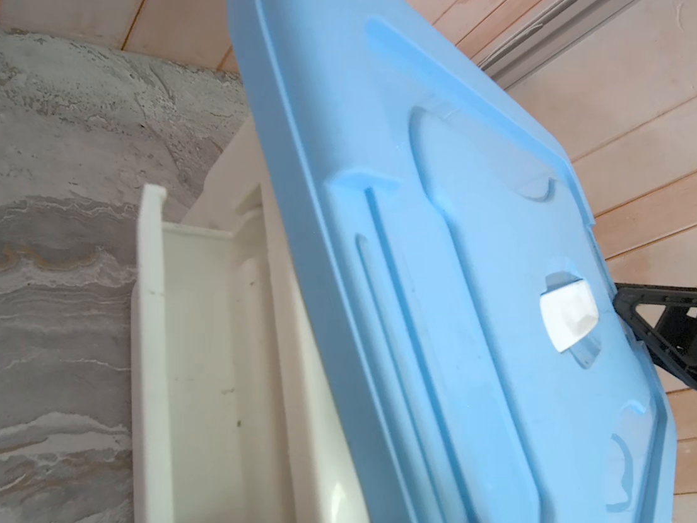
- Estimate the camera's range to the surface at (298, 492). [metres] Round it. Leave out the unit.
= 0.08
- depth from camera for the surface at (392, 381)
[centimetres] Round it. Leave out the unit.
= 8
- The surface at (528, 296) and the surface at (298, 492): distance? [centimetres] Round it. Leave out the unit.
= 12
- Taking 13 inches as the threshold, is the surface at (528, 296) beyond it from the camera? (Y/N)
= N
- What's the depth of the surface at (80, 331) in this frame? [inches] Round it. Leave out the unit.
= 9
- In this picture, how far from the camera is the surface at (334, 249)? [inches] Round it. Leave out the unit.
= 4
